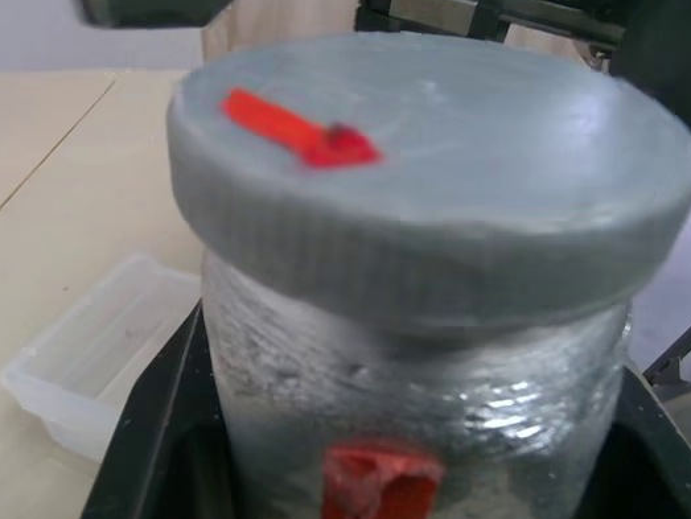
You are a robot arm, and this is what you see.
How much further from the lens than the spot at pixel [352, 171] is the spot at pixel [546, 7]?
Estimated 4.1 cm.

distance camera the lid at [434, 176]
It's 5.4 cm away.

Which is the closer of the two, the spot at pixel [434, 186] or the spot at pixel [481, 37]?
The spot at pixel [434, 186] sits closer.

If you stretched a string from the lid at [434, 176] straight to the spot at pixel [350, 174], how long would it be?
Close to 0.9 cm.

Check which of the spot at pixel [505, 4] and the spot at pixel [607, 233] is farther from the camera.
The farther one is the spot at pixel [505, 4].

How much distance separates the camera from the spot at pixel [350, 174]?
5.3 cm or so.

